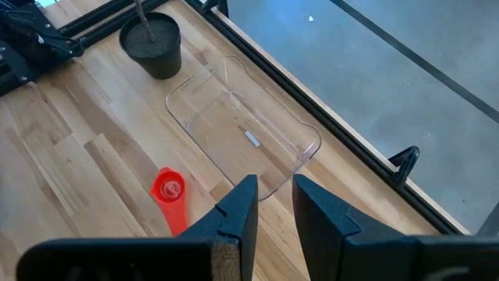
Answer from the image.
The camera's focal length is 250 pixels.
L/R offset to the red cup @ (168, 184) from the tips, in centimeters? Digits only. Use signs: + is left.
Answer: 17.4
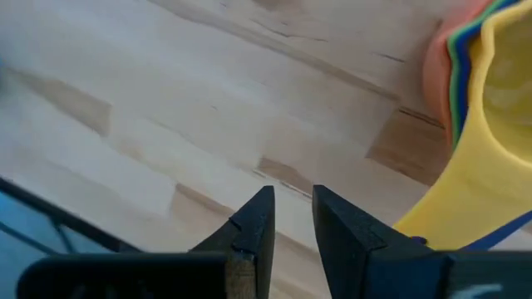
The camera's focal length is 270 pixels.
L/R offset to the yellow measuring cup @ (477, 199) from the tips, in centimeters? Digits only. Use signs: + is left.
Answer: -7.4
